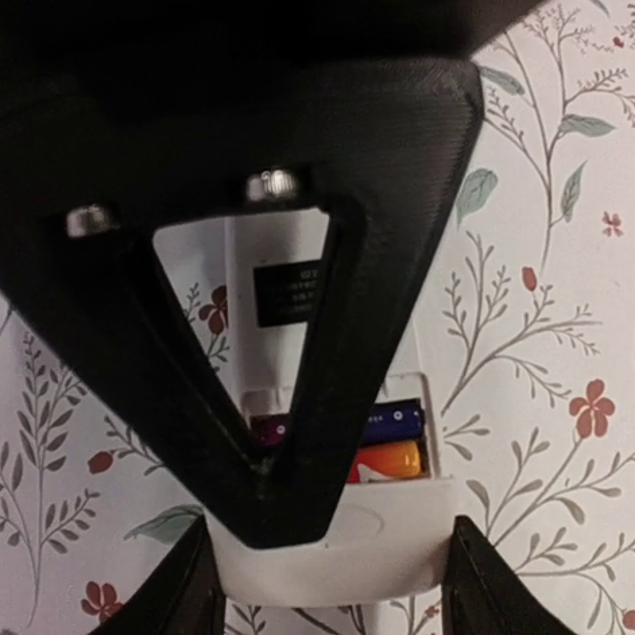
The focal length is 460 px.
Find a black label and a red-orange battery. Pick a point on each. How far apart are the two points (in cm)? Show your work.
Black label: at (286, 287), depth ≈ 12.3 cm
Red-orange battery: at (397, 460), depth ≈ 11.2 cm
Difference across the image ≈ 5.3 cm
Depth difference = 12.3 - 11.2 = 1.1 cm
Straight-line distance = sqrt(difference across the image^2 + depth difference^2) = sqrt(5.3^2 + 1.1^2) = 5.4 cm
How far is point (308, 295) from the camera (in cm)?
12.2
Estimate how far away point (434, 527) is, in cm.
8.6
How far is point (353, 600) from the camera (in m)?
0.085
